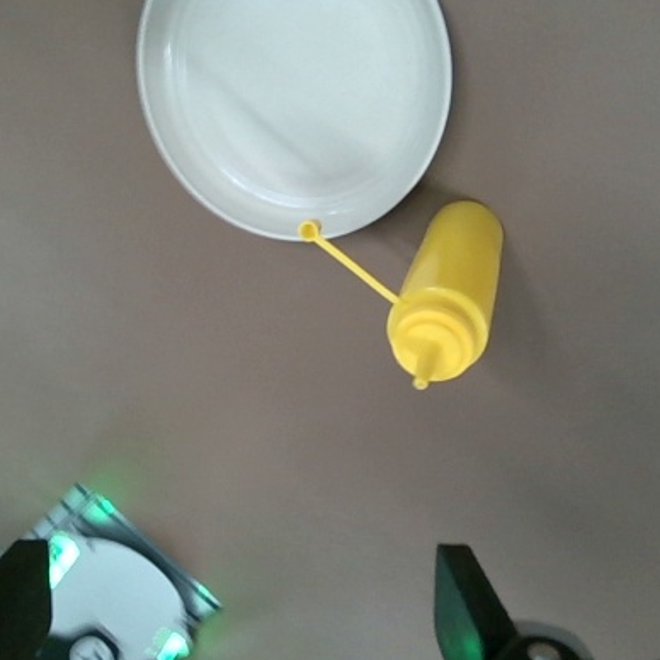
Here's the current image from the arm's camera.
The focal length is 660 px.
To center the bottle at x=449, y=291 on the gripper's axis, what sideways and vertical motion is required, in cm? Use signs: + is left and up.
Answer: [-8.6, 5.6]
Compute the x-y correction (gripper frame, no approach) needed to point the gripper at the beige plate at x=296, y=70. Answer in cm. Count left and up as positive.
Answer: [-1.7, 18.6]
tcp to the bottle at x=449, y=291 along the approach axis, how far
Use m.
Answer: 0.150
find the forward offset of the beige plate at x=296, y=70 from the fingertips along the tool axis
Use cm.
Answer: 27.2
